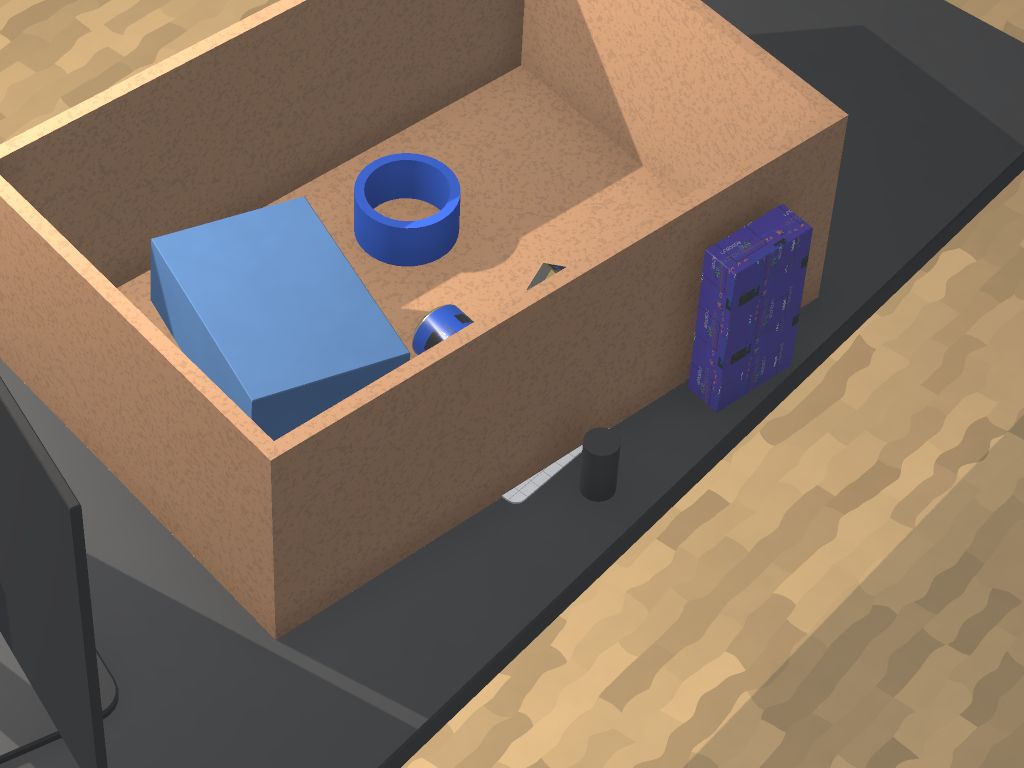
Prompt: In this picture, how far from the camera is pixel (778, 410), in centimetres? Format: JSON
Response: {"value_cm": 380}

Prompt: So how far away from us is the box at (272, 313) in this picture, in centimetres? Format: JSON
Response: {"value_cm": 251}

Prompt: What's the distance from my viewpoint to the cylinder at (599, 464), in centimetres? Format: JSON
Response: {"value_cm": 253}

